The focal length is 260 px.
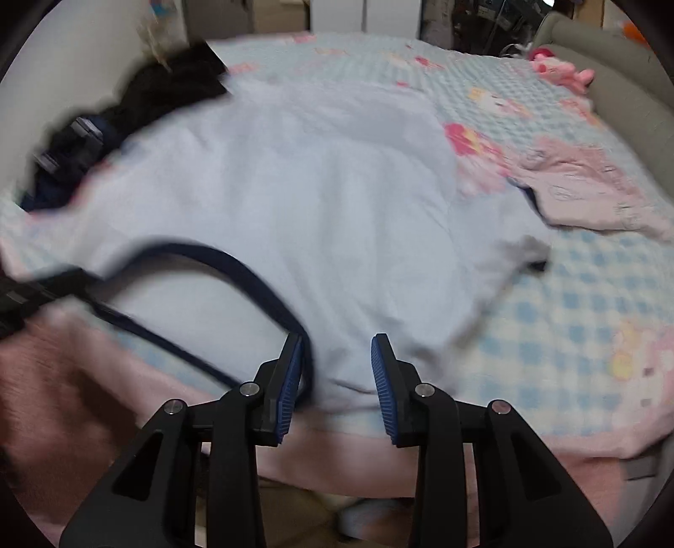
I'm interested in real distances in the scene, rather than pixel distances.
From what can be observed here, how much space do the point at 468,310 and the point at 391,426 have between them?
0.303 ft

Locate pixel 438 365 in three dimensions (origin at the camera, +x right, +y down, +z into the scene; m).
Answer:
(0.056, 0.051, 0.128)

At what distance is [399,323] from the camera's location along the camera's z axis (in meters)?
0.137

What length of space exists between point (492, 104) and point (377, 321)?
1.777 feet

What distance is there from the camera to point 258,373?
87mm

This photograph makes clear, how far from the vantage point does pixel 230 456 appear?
4.8 cm

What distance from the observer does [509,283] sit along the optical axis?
0.156m

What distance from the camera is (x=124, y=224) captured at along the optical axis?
0.604ft

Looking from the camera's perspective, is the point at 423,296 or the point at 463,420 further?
the point at 423,296

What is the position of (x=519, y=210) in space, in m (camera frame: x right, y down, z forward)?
(0.137, -0.047, 0.154)

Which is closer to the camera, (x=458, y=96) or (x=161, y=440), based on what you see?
(x=161, y=440)

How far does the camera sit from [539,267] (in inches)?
6.37

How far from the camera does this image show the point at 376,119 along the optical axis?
312 mm

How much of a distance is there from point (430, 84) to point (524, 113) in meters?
0.223

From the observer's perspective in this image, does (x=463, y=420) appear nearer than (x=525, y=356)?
Yes

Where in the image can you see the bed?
[589,304]

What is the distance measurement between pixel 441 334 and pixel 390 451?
0.229 feet

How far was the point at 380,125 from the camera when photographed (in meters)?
0.302
